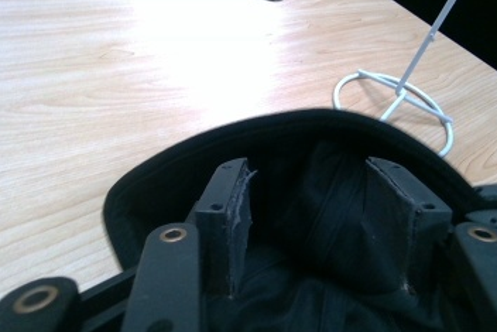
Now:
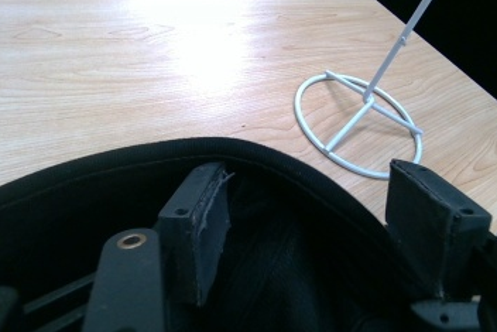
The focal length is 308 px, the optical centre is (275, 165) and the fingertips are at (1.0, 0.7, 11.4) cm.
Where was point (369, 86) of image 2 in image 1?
[400, 82]
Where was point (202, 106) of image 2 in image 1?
[244, 108]
